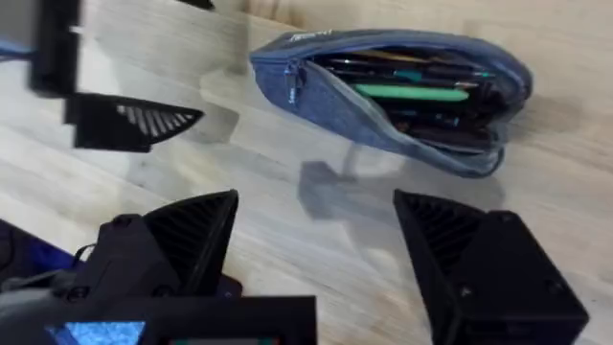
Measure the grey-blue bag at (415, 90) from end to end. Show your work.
Actual span ~ 20.9 cm
Opposite edges: (271, 43), (508, 120)
Apparent span = sqrt((508 - 271)**2 + (120 - 43)**2) = 249 px
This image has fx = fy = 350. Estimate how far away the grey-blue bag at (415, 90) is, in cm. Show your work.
Depth = focal length * actual span / apparent span = 350 * 20.9 / 249 = 29.4 cm
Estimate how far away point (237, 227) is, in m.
0.400
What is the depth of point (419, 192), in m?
0.341
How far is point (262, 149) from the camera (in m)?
0.381
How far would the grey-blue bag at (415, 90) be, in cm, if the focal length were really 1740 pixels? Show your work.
Depth = focal length * actual span / apparent span = 1740 * 20.9 / 249 = 146.0 cm
